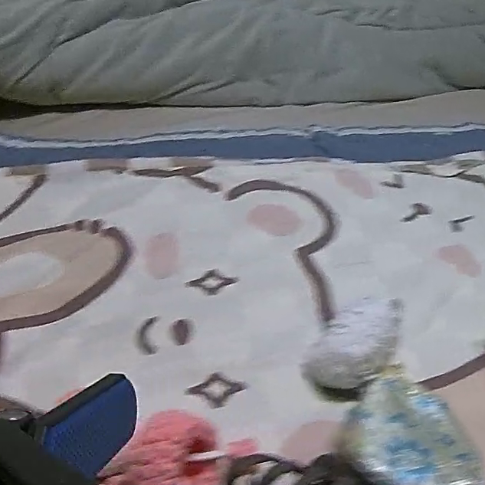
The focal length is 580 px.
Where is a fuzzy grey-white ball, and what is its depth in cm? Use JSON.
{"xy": [353, 339], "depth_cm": 36.8}
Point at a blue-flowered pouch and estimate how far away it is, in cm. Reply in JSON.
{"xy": [414, 443], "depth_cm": 30.1}
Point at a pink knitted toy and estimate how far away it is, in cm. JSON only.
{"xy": [165, 462], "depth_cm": 25.8}
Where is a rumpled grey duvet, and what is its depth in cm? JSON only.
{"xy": [250, 10], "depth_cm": 71.0}
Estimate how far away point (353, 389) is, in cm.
38.0
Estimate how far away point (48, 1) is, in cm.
58.7
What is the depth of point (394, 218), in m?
0.537
